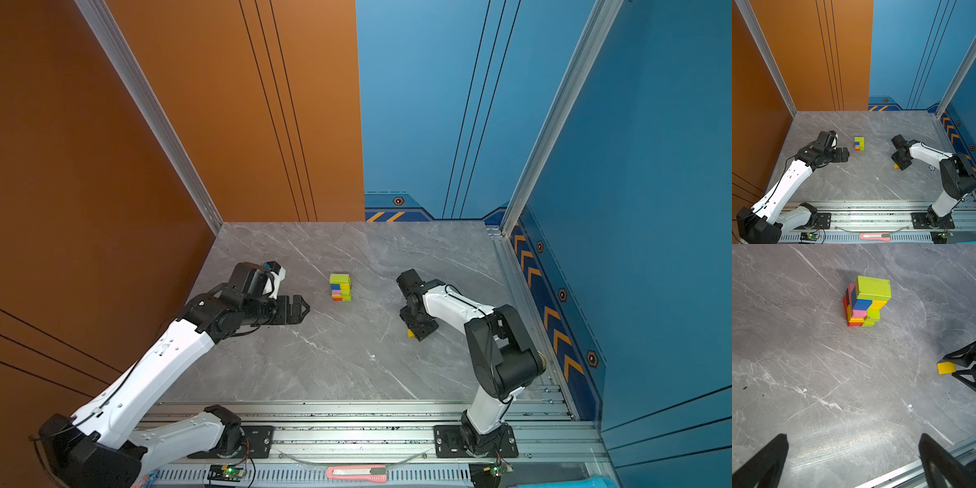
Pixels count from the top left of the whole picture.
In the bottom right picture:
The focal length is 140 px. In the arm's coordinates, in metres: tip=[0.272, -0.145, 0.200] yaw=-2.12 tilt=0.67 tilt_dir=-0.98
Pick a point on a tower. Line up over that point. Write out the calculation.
Tower: pixel (866, 303)
Where the gripper would land: (821, 404)
Offset right in the picture ≈ 0.064 m
Offset up in the picture ≈ 0.171 m
Picture right, in the arm's axes = (cos(yaw), sin(yaw)) = (cos(-2.12), sin(-2.12)) = (-0.522, -0.853)
Picture up, in the arm's axes = (-sin(yaw), cos(yaw)) = (0.853, -0.522)
Move = offset right × picture right + offset up × picture up = 0.064 × (-0.522, -0.853) + 0.171 × (0.853, -0.522) = (0.112, -0.144) m
Target = tip + move = (0.272, -0.145) + (0.112, -0.144) = (0.384, -0.289) m
Distance to move = √(0.112² + (-0.144)²) = 0.182 m
Lined up before the move (within 0.02 m)? 0.182 ≥ 0.02, so no
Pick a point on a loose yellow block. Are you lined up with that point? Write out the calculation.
Loose yellow block: pixel (946, 367)
Where the gripper would land: (821, 404)
Offset right in the picture ≈ 0.324 m
Offset up in the picture ≈ 0.076 m
Picture right, in the arm's axes = (cos(yaw), sin(yaw)) = (cos(-2.12), sin(-2.12)) = (-0.522, -0.853)
Picture up, in the arm's axes = (-sin(yaw), cos(yaw)) = (0.853, -0.522)
Move = offset right × picture right + offset up × picture up = 0.324 × (-0.522, -0.853) + 0.076 × (0.853, -0.522) = (-0.104, -0.316) m
Target = tip + move = (0.272, -0.145) + (-0.104, -0.316) = (0.168, -0.461) m
Distance to move = √((-0.104)² + (-0.316)²) = 0.333 m
Lined up (within 0.02 m)? 0.333 ≥ 0.02, so no
